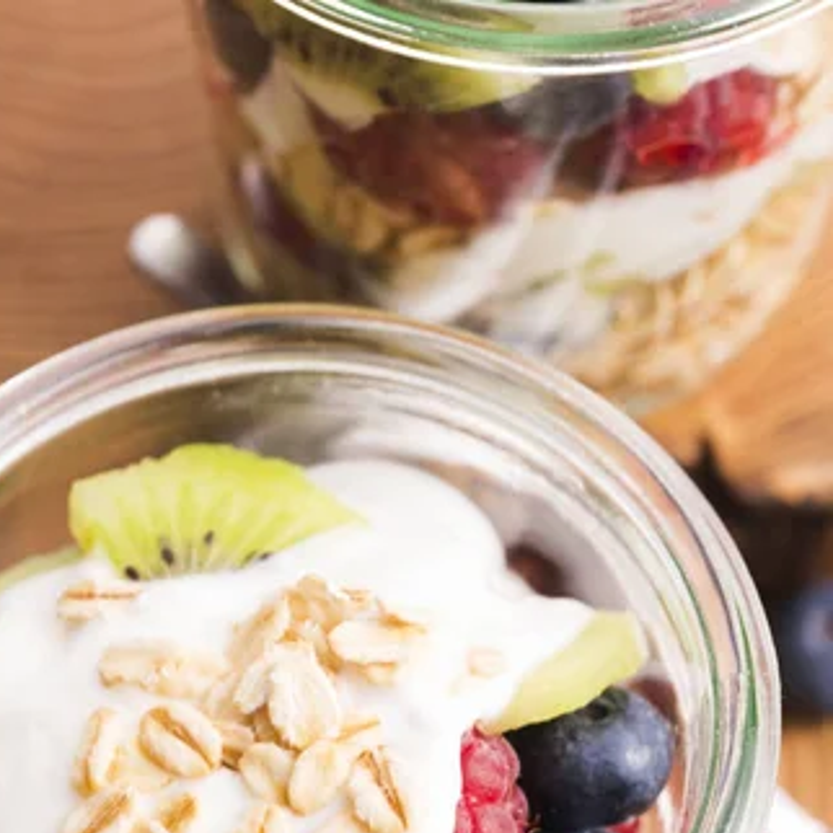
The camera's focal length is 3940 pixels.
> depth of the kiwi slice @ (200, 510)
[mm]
402 mm
